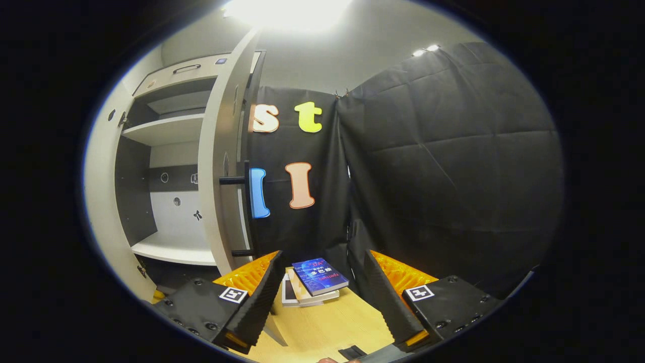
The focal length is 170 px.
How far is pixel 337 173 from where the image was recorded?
3.531 feet

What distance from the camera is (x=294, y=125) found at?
0.974 m

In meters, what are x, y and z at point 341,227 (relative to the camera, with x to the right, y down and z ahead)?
(0.112, 0.325, 1.039)

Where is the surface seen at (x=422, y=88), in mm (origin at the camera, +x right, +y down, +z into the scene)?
(441, -494, 505)

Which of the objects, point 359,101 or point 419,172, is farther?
point 359,101

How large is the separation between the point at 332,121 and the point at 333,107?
0.512ft

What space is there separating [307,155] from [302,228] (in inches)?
21.16

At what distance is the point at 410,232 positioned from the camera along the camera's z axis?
2.123ft

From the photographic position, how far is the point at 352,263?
3.195ft

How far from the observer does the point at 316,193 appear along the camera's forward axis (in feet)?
3.455

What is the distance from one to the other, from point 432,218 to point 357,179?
1.765ft

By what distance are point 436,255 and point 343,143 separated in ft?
3.109

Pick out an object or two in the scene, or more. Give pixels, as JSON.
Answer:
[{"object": "wooden tabletop", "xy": [327, 327]}]

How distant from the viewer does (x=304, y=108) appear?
3.314ft

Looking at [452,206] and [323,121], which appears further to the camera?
[323,121]

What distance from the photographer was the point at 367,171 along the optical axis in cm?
90.5

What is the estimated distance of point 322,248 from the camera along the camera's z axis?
3.481 feet

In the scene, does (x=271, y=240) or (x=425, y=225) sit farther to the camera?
(x=271, y=240)
